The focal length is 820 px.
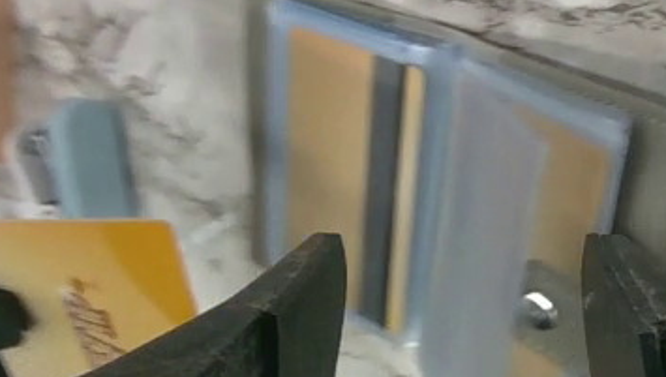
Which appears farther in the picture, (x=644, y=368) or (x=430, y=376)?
(x=430, y=376)

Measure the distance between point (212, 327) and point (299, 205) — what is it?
168mm

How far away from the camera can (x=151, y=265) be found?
212 millimetres

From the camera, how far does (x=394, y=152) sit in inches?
9.14

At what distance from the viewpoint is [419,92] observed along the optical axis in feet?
0.72

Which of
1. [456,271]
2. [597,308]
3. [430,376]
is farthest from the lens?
[430,376]

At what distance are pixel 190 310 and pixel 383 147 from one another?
67 millimetres

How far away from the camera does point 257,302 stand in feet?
0.36

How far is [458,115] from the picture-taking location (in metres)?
0.21

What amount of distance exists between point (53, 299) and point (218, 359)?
0.452 ft

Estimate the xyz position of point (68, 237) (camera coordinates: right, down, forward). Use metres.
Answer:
(-0.061, 0.011, 0.210)

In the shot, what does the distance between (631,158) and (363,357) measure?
14.3 centimetres

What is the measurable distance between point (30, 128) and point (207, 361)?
0.31 m

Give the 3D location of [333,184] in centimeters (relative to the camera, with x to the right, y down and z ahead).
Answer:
(0.1, -0.1, 25.5)

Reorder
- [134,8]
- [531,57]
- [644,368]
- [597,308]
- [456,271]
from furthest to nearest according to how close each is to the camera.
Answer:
[134,8], [456,271], [531,57], [597,308], [644,368]

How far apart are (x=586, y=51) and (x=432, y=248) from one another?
0.241 feet

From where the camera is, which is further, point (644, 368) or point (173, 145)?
point (173, 145)

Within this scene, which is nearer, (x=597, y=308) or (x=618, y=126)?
(x=597, y=308)

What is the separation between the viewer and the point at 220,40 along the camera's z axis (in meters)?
0.30

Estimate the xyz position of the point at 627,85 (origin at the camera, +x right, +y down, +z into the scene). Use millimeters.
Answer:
(71, -25, 188)

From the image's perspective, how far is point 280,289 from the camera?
0.377ft

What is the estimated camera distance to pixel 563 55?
0.654ft

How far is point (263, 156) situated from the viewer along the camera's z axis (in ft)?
0.92
